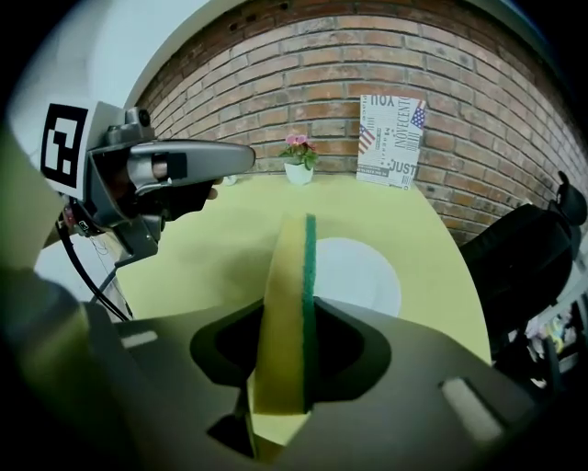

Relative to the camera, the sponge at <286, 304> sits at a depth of 0.083 meters.
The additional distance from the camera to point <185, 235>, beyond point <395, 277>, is 0.155 meters.
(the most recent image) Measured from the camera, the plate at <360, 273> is 0.175 meters away.
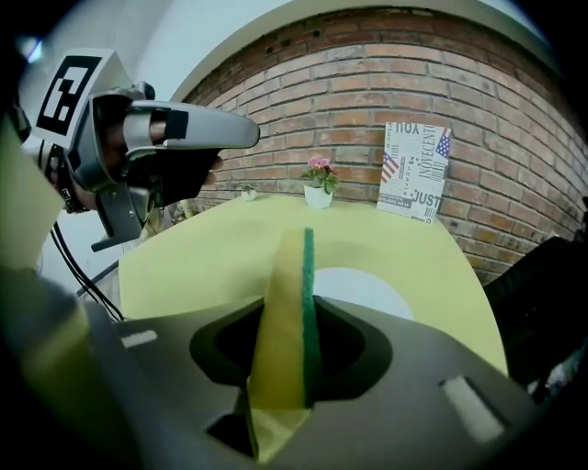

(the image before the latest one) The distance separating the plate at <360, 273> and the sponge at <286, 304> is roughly 0.133 meters.
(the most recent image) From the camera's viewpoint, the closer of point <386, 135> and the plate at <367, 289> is the plate at <367, 289>.
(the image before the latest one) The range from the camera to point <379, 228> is 0.242 meters.
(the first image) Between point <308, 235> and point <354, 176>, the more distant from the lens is point <354, 176>.
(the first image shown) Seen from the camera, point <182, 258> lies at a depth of 0.248 meters.
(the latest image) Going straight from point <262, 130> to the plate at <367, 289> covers 0.630 meters.
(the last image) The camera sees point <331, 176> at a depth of 0.354 meters.
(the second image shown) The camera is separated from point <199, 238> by 0.318 meters.
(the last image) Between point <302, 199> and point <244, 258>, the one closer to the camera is point <244, 258>.
